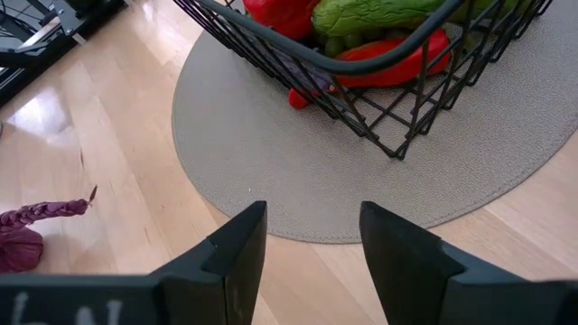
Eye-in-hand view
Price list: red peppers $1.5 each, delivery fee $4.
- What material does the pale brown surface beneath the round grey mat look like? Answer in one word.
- Wood
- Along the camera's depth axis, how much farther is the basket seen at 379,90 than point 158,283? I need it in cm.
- around 20.5 cm
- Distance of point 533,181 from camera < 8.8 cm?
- nope
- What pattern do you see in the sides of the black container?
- Its sides have a criss-cross grid of thin wires with diamond-shaped gaps.
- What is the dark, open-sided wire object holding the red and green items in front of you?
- A wire basket
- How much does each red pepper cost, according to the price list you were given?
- $1.5 each
